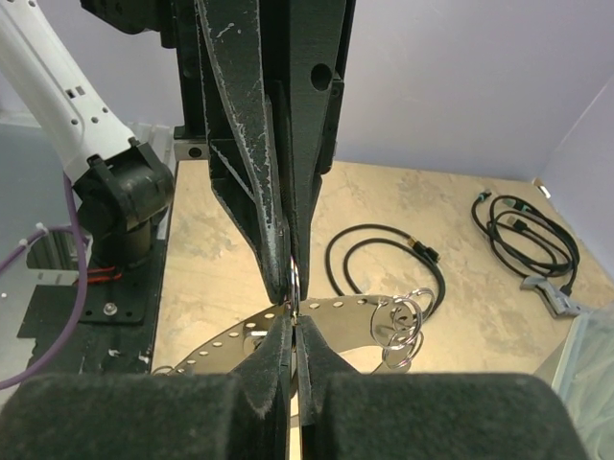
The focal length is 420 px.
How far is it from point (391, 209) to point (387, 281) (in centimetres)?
16.4

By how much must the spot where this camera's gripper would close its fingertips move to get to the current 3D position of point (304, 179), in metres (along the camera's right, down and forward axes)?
(0.003, -0.046, 0.003)

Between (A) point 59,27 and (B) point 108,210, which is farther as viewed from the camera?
(A) point 59,27

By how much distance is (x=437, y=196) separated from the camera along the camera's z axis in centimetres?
75.3

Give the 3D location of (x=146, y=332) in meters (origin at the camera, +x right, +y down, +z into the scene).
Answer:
(-0.172, 0.109, 0.440)

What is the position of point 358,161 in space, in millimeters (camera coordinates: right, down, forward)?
(99, -132, 808)

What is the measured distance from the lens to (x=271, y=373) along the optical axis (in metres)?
0.087

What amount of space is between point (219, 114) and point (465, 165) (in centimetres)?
77.4

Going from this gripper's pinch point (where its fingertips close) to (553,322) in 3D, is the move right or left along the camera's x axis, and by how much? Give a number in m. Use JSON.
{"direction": "right", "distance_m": 0.353}

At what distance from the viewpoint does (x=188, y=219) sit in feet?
1.899

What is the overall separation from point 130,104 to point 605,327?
0.705 meters

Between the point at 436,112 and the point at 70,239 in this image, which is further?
the point at 436,112

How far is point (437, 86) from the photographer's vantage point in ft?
2.376

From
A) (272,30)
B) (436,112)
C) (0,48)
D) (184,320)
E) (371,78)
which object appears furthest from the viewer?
(436,112)

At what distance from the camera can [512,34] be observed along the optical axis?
0.680m

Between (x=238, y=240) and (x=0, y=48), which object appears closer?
(x=0, y=48)

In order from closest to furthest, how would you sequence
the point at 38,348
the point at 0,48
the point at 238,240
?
1. the point at 0,48
2. the point at 38,348
3. the point at 238,240

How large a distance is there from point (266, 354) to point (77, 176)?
375mm

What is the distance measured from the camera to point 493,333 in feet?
1.801

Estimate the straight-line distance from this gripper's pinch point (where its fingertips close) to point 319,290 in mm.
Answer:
395

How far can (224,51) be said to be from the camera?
0.463 feet

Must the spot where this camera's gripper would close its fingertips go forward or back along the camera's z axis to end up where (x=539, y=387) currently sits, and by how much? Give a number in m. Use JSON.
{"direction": "back", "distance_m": 0.113}

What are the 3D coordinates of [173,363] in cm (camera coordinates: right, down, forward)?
(-13.8, 13.8, 42.4)

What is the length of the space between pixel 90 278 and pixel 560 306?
2.054ft

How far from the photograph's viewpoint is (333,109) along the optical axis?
18.5cm

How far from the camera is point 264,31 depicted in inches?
6.00

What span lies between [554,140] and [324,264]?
592 mm
